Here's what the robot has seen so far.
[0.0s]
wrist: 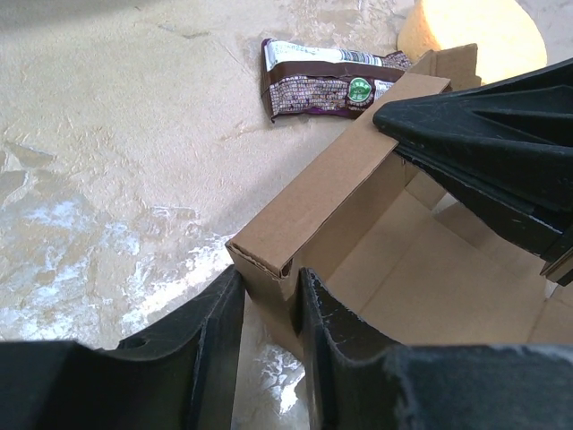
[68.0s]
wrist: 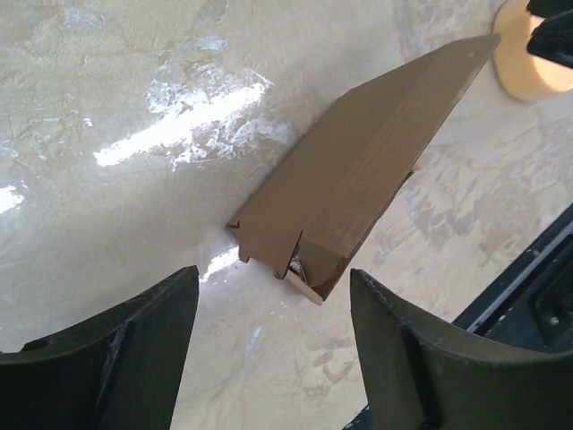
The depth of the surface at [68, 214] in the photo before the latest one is 17 cm.
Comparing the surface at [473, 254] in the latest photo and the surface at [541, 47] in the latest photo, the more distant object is the surface at [473, 254] in the latest photo.
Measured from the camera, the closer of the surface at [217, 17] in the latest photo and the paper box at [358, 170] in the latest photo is the paper box at [358, 170] in the latest photo.
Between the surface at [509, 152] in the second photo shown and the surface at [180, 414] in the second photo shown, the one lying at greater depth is the surface at [509, 152] in the second photo shown.
